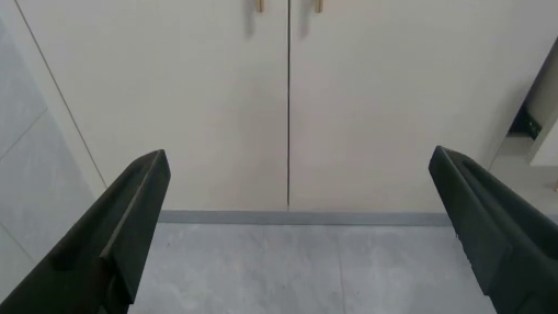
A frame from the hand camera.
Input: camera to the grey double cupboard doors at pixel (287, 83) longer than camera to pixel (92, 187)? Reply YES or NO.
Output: NO
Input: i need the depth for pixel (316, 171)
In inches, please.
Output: 28.7 inches
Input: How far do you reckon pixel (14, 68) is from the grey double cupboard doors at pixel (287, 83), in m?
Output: 0.439 meters
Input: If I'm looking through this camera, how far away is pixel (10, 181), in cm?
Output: 55.3 centimeters
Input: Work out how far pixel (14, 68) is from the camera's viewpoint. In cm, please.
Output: 56.3 centimeters
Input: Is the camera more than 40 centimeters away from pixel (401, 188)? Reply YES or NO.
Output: YES
